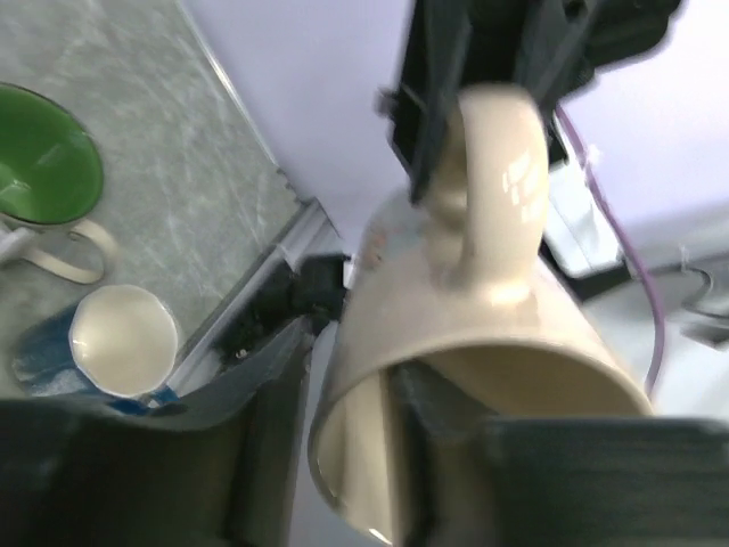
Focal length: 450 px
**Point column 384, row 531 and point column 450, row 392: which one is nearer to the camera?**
point column 450, row 392

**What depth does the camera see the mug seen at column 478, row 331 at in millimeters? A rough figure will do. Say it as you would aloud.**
one hundred one millimetres

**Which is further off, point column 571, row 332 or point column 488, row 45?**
point column 488, row 45

